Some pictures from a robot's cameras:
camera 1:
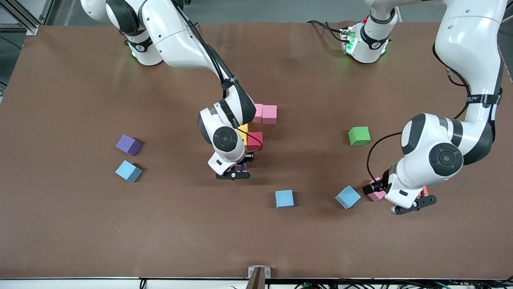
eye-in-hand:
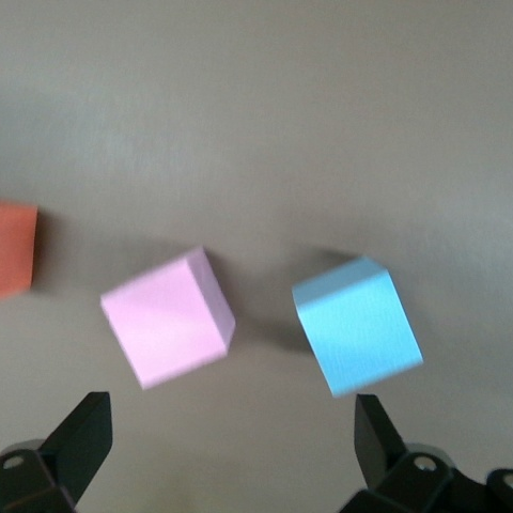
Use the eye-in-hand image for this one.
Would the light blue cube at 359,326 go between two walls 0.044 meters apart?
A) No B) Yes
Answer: A) No
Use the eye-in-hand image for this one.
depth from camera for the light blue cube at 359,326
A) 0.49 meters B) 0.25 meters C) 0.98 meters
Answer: B) 0.25 meters
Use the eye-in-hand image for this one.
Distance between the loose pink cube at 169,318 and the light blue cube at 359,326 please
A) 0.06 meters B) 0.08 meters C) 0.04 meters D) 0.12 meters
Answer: D) 0.12 meters
